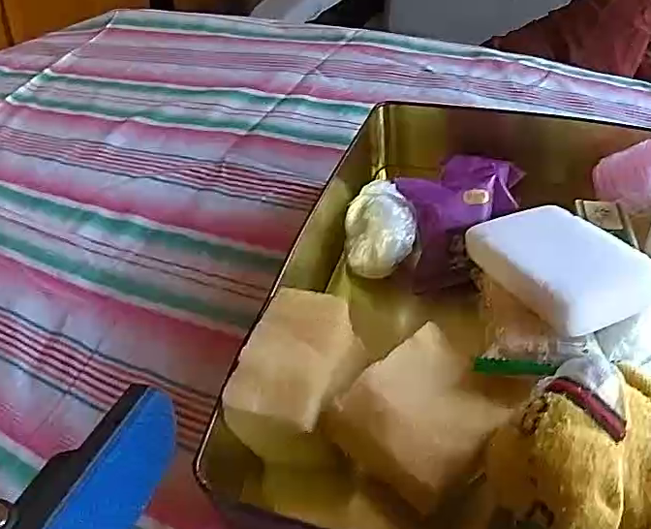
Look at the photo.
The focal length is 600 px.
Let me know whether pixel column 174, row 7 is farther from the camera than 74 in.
No

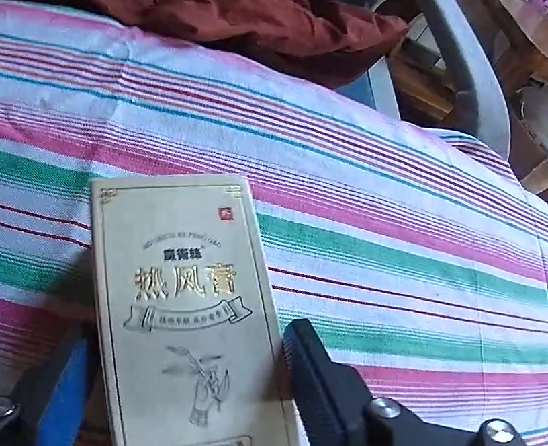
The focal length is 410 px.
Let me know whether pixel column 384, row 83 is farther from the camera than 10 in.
Yes

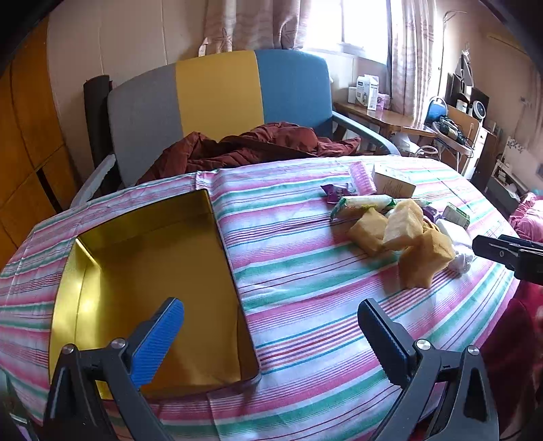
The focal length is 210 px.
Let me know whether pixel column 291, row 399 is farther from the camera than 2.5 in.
Yes

